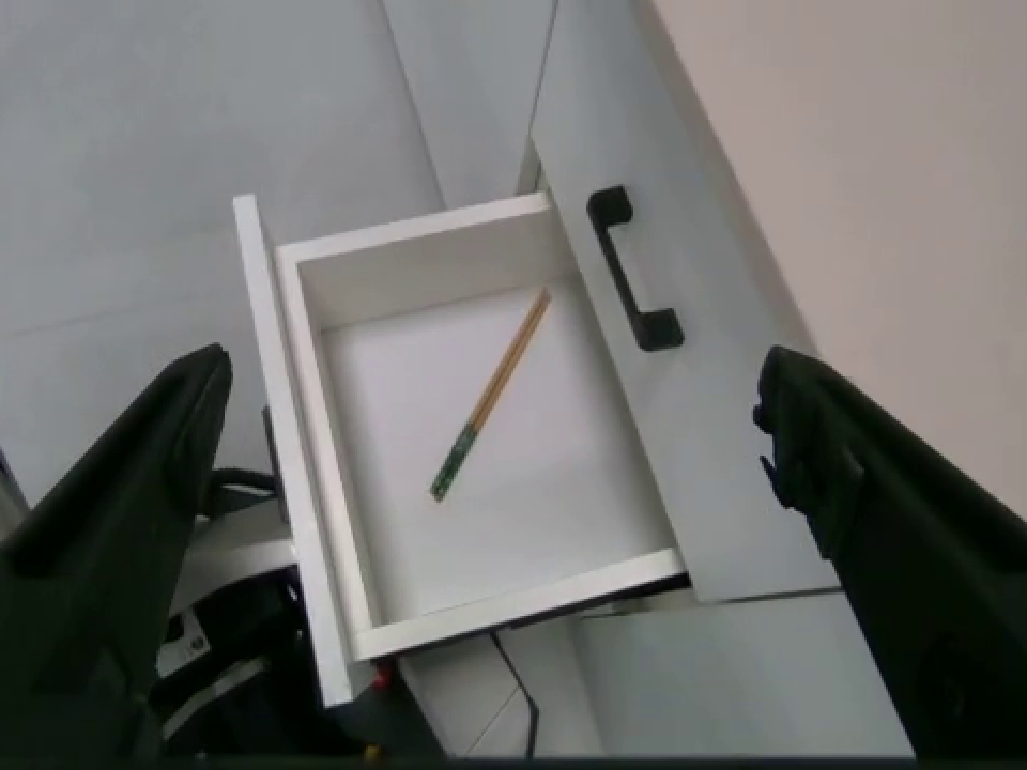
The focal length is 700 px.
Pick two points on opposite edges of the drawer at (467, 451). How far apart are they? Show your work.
True span ≈ 32.3 cm
Endpoints: (421, 218), (502, 623)
Span in pixels = √((502 - 421)² + (623 - 218)²) = 413 px
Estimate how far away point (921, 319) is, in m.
0.227
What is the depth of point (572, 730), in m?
0.809
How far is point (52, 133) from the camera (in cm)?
120.1
